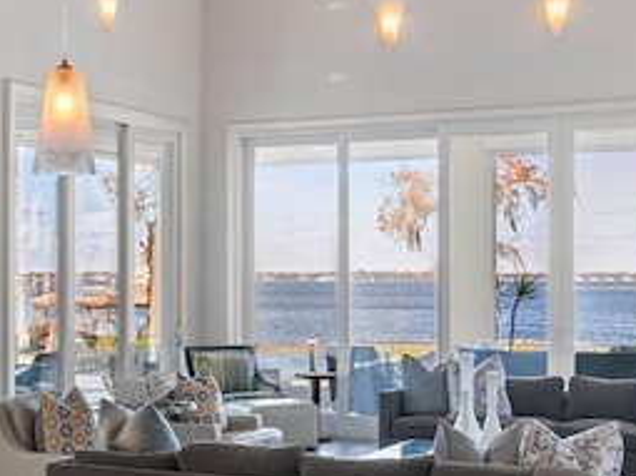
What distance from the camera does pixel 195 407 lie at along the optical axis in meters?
8.69

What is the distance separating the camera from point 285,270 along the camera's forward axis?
12274 millimetres

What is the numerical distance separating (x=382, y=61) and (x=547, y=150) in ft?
5.52

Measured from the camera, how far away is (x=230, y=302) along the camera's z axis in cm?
1227

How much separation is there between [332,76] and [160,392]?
399 centimetres

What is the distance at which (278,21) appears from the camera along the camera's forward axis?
12.1m

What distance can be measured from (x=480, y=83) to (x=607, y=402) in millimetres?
3255

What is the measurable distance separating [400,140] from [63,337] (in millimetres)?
3691

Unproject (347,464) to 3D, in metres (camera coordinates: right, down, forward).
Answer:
(0.12, 0.95, 5.34)

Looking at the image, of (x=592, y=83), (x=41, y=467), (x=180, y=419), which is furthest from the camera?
(x=592, y=83)

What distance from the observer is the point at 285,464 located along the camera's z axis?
5426 millimetres

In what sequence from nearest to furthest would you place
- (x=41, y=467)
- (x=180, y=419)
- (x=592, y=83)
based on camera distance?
(x=41, y=467) → (x=180, y=419) → (x=592, y=83)

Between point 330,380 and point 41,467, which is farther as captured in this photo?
point 330,380

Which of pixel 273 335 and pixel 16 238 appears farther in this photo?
pixel 273 335

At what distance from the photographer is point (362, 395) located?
1188 centimetres

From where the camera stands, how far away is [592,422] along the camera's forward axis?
9420mm

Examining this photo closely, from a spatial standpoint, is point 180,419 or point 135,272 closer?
point 180,419

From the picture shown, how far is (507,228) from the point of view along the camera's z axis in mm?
11523

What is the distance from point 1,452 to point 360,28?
618cm

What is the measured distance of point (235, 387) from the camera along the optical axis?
10.9 m

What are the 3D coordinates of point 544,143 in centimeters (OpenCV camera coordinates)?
(197, -82, 1142)

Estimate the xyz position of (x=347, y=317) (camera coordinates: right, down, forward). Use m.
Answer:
(0.27, 0.75, 12.02)

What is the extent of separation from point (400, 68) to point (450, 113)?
2.04ft
